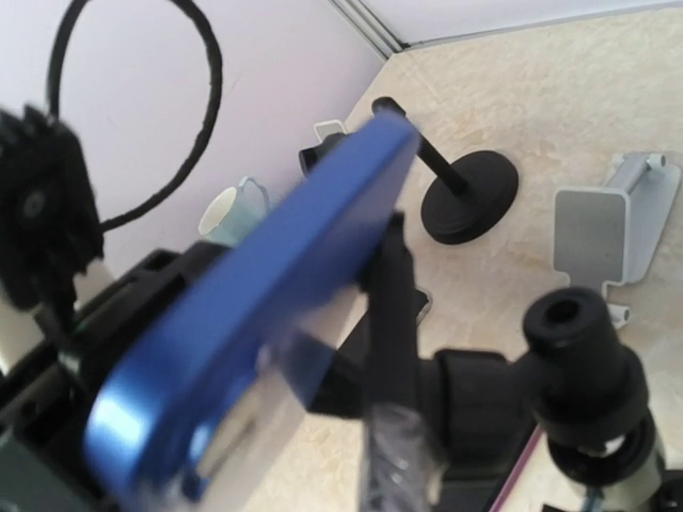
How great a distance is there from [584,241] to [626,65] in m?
0.248

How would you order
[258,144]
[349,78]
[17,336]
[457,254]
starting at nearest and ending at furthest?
1. [17,336]
2. [457,254]
3. [258,144]
4. [349,78]

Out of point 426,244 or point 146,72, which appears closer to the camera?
point 426,244

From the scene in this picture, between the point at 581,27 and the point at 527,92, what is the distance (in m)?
0.108

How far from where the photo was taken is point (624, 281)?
35.3cm

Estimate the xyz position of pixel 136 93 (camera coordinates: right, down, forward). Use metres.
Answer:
(-0.301, -0.245, 0.771)

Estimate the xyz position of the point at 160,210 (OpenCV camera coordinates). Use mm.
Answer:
(-274, -71, 825)

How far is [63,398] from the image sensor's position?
16.6 centimetres

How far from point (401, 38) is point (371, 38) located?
5.4 cm

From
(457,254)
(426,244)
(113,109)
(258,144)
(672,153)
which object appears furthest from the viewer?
(258,144)

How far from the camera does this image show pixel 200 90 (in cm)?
82.1

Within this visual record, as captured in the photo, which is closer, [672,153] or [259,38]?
[672,153]

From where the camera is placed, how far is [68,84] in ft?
2.356

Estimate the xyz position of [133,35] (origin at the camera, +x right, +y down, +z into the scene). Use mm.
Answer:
(-302, -330, 751)

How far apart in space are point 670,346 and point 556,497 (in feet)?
0.415

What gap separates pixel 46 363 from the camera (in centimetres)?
16.7

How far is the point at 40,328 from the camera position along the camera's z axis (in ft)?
0.591

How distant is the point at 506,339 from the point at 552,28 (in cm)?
42.5

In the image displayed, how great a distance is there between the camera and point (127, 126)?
2.540 ft

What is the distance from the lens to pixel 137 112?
2.552 feet

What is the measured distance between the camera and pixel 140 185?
80.2 centimetres

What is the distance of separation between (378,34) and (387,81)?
131 millimetres

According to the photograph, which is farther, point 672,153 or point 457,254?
point 457,254
